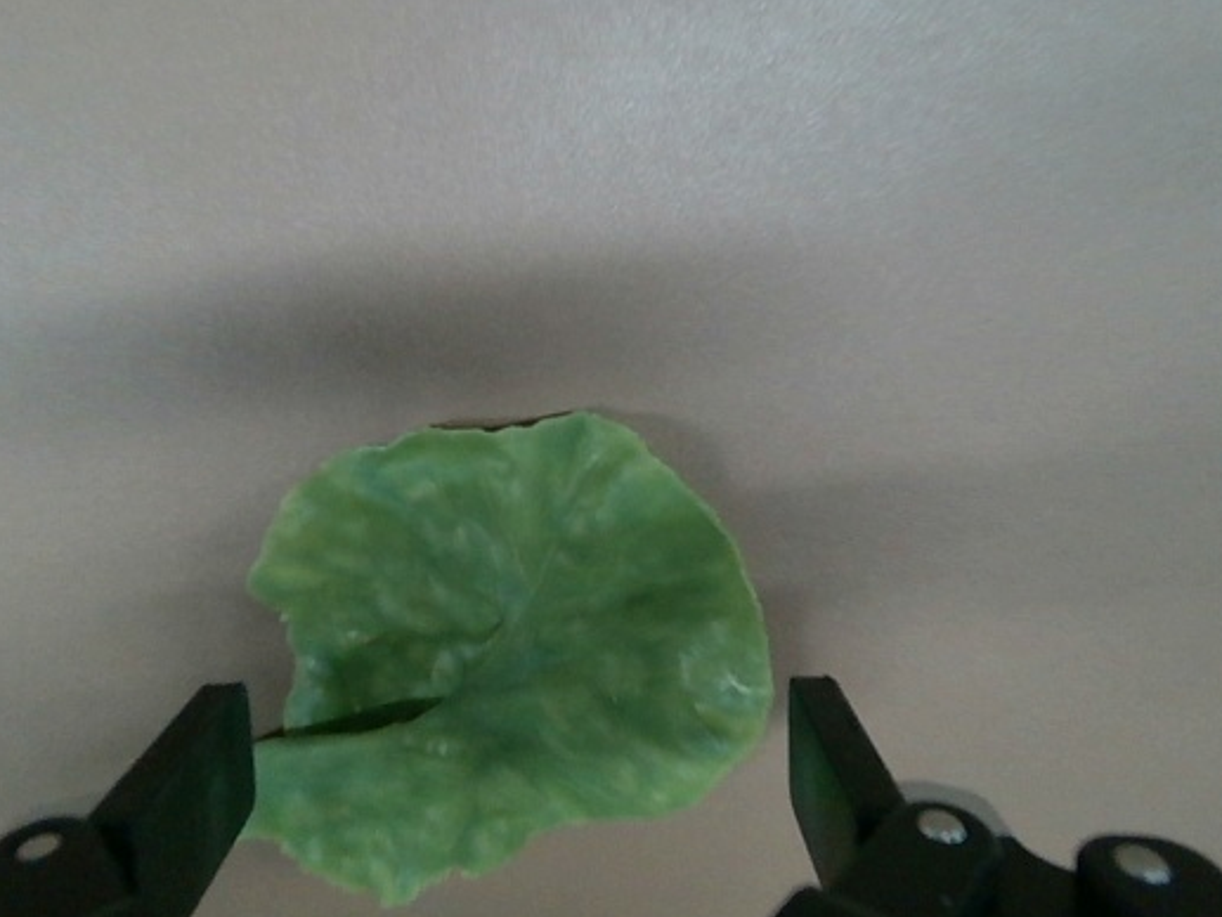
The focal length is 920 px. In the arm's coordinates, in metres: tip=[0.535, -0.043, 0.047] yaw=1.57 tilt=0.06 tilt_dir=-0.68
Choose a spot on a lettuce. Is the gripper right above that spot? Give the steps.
Lettuce: pixel (521, 667)
Where the gripper would land: (533, 631)
Error right in the image ≈ -0.002 m
Error up in the image ≈ -0.008 m
Image right, in the arm's axes = (cos(yaw), sin(yaw)) = (cos(1.57), sin(1.57)) = (0.001, 1.000)
Image up, in the arm's axes = (-sin(yaw), cos(yaw)) = (-1.000, 0.001)
Move = error right · image right + error up · image up = -0.002 · (0.001, 1.000) + (-0.008) · (-1.000, 0.001) = (0.008, -0.002) m
Target = tip + move = (0.535, -0.043) + (0.008, -0.002) = (0.543, -0.045) m
Distance to move = √(0.008² + (-0.002)²) = 0.008 m
Lined up (within 0.02 m)? 0.008 < 0.02, so yes
